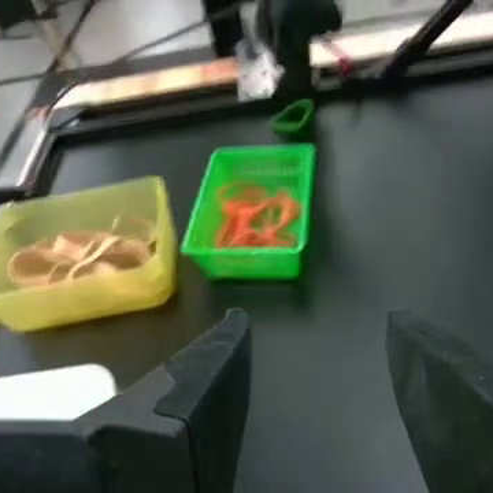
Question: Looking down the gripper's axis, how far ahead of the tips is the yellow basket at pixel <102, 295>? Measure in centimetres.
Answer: 27.5 cm

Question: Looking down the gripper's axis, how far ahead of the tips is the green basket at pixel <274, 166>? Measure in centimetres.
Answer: 42.2 cm

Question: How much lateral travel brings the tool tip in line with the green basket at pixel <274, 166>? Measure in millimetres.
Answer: 19 mm left

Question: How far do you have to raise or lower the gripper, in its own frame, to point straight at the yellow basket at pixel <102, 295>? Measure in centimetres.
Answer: 12.4 cm down

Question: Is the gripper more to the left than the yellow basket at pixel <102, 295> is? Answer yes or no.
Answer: no

